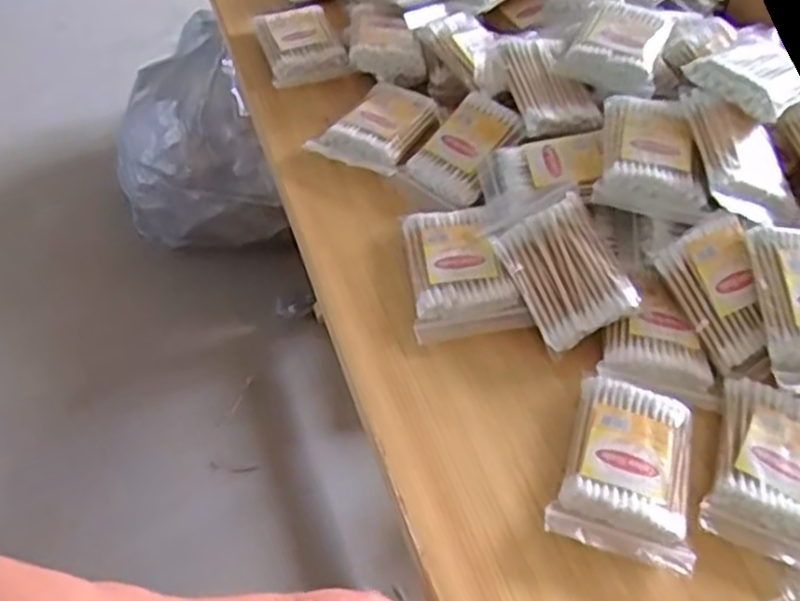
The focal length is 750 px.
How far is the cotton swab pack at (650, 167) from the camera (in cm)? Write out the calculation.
Endpoints: (650, 99), (650, 217)
Physical size ≈ 6.9 cm
Size in the image = 217 - 99 = 118 px
Depth = focal length * physical size / size in the image = 750 * 6.9 / 118 = 43.9 cm
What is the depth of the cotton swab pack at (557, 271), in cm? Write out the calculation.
Endpoints: (529, 215), (597, 329)
Physical size ≈ 7.4 cm
Size in the image = sqrt((597 - 529)^2 + (329 - 215)^2) = 133 px
Depth = focal length * physical size / size in the image = 750 * 7.4 / 133 = 41.7 cm
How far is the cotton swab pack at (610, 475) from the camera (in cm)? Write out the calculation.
Endpoints: (661, 394), (615, 553)
Physical size ≈ 7.9 cm
Size in the image = sqrt((661 - 615)^2 + (553 - 394)^2) = 166 px
Depth = focal length * physical size / size in the image = 750 * 7.9 / 166 = 35.7 cm
